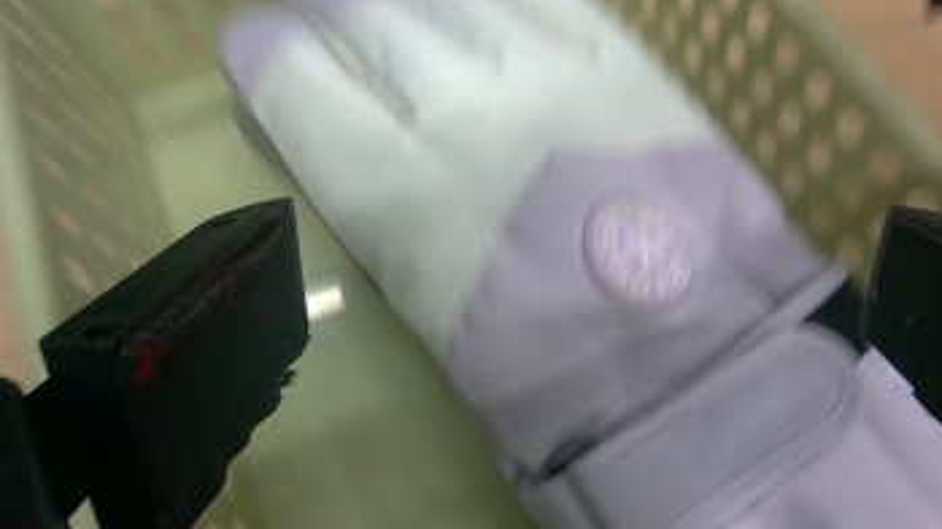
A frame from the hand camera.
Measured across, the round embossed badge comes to 29 mm.
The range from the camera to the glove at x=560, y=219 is 139 mm.
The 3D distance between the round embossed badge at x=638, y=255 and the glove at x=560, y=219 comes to 20 mm.
